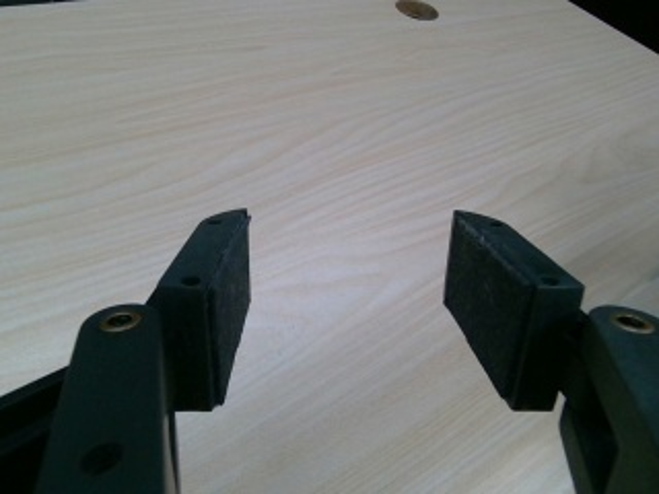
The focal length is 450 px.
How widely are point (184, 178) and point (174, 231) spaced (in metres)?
0.044

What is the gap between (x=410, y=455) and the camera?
0.200 m

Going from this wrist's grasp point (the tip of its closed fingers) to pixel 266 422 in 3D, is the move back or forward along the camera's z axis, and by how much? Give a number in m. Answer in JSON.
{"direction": "forward", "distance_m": 0.084}

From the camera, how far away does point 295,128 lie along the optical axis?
0.328m

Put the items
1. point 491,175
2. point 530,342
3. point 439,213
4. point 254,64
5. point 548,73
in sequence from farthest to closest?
point 548,73 > point 254,64 > point 491,175 > point 439,213 > point 530,342

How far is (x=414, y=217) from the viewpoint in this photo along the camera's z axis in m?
0.294

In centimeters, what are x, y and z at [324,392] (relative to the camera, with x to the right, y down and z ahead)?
(-0.3, 6.9, 21.1)

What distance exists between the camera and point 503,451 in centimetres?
20.9

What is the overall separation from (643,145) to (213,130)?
37.2cm

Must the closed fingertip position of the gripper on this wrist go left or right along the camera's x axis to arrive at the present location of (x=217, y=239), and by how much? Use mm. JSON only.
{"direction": "left", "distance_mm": 31}

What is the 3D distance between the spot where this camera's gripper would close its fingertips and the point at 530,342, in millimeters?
45

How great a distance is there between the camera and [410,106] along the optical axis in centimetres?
37.4

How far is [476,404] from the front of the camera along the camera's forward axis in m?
0.221

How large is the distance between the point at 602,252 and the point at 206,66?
324mm

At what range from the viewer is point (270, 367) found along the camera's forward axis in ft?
0.701

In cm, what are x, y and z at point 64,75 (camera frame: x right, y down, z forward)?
(-19.3, -12.5, 32.0)

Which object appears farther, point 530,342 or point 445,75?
point 445,75

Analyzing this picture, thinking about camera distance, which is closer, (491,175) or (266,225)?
(266,225)

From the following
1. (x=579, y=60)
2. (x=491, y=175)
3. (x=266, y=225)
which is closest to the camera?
(x=266, y=225)

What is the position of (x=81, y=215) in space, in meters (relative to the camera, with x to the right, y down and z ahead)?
(-0.140, -0.018, 0.248)

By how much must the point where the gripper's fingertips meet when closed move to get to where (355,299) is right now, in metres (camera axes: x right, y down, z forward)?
(0.006, 0.021, 0.132)

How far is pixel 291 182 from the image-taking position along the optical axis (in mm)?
293

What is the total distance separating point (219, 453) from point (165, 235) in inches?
4.79

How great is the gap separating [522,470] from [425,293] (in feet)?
0.321

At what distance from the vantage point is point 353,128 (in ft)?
1.116

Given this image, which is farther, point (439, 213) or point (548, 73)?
point (548, 73)

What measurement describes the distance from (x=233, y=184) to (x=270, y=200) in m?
0.027
